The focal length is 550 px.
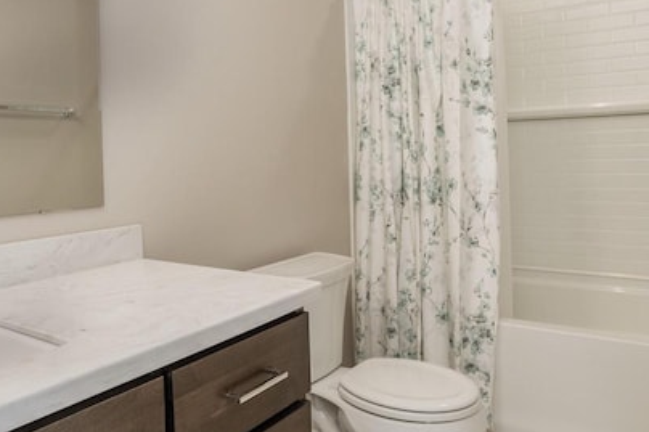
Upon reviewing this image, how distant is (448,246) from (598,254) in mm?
1056

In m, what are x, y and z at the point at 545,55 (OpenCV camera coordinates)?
(1.11, -0.82, 2.88)

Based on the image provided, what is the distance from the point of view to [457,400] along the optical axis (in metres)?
1.64

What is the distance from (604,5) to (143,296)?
2655mm

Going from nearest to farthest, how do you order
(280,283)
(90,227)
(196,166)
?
(280,283) < (90,227) < (196,166)

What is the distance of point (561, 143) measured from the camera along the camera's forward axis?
113 inches

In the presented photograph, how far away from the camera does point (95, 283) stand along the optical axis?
1169 millimetres

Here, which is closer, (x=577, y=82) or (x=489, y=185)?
(x=489, y=185)

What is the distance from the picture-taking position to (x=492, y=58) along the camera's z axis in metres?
2.07

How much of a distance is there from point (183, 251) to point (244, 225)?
0.30m

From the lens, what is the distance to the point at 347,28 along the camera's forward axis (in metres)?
2.45

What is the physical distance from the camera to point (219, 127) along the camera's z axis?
1791mm

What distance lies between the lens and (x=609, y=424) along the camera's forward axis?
2.09m

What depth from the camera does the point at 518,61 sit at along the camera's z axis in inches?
116

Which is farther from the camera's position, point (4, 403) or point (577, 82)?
point (577, 82)

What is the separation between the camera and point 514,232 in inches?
119

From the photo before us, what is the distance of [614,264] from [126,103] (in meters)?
2.40

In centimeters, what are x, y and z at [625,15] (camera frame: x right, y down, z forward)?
(140, -95, 270)

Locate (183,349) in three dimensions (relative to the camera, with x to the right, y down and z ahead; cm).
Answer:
(-21, 20, 82)

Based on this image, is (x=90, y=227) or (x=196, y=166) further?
(x=196, y=166)

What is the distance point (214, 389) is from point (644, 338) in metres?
1.73

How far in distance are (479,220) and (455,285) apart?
0.26 m

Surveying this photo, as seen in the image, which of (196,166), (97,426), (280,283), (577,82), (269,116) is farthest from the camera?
(577,82)
